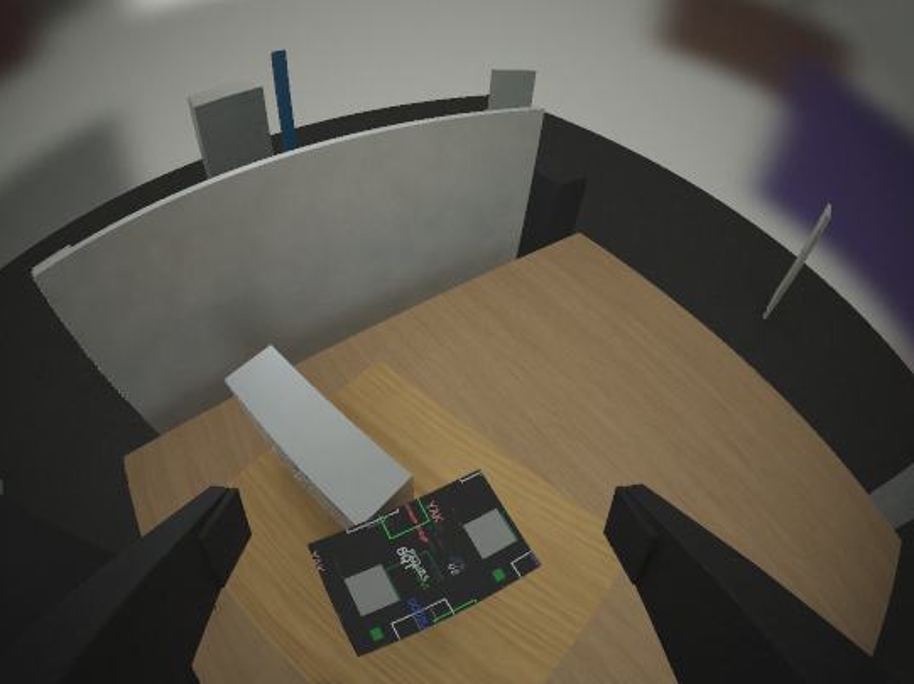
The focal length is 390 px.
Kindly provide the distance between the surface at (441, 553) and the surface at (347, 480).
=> about 10.3 centimetres
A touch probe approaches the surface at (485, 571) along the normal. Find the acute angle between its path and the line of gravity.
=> about 0°
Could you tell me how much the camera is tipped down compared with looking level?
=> about 49°
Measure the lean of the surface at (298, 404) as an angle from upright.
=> about 90°
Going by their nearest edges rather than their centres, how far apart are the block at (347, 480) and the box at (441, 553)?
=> about 1.3 centimetres
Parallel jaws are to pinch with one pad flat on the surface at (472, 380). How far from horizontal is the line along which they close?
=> about 90°
